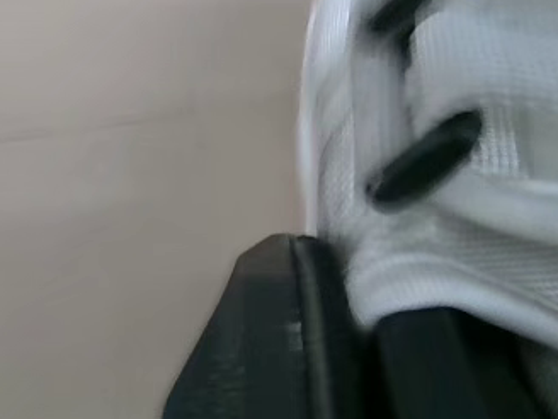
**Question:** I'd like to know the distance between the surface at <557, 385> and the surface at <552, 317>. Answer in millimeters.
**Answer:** 7 mm

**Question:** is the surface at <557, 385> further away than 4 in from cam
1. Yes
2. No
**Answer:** 2

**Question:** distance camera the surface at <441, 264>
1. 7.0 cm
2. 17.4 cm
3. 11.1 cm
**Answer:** 1

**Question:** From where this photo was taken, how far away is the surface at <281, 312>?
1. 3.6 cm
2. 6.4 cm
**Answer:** 2

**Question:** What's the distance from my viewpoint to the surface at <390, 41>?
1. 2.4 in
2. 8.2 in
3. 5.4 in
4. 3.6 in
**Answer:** 4

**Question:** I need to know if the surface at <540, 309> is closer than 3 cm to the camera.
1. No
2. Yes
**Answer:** 1

